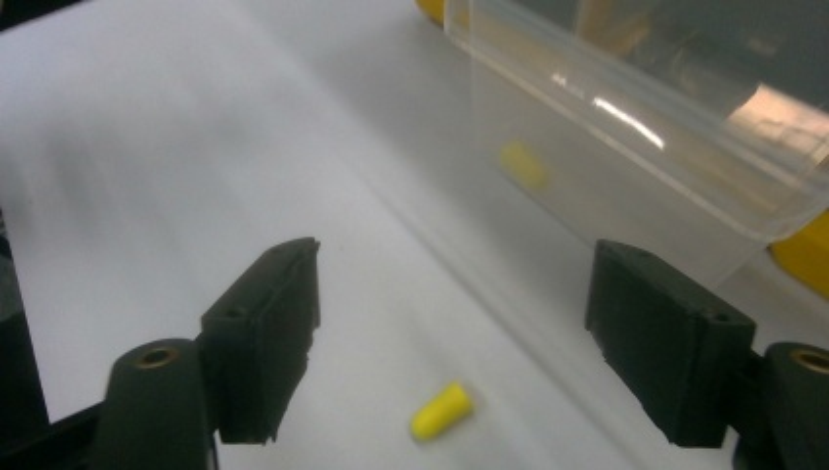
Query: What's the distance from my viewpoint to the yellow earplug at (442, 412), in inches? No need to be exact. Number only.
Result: 6
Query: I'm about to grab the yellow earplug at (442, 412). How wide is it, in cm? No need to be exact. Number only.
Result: 1
